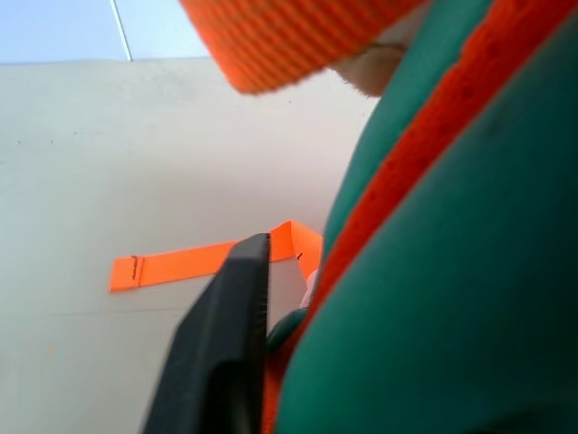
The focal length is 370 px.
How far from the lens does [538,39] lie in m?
0.054

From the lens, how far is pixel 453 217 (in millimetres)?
51

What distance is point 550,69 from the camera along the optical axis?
49mm

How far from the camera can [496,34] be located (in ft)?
0.184

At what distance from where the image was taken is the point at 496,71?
5.3 centimetres

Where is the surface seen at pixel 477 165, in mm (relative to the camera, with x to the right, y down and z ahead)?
(26, -7, 51)

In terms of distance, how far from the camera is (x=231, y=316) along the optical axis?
0.212 ft

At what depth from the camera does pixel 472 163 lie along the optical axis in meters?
0.052

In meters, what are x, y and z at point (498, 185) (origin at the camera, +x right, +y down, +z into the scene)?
(0.028, -0.004, 0.049)

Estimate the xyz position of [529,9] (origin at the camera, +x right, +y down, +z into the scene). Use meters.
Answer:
(0.035, -0.031, 0.054)

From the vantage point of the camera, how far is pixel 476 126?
0.174ft

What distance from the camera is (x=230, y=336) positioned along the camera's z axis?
6.1 cm
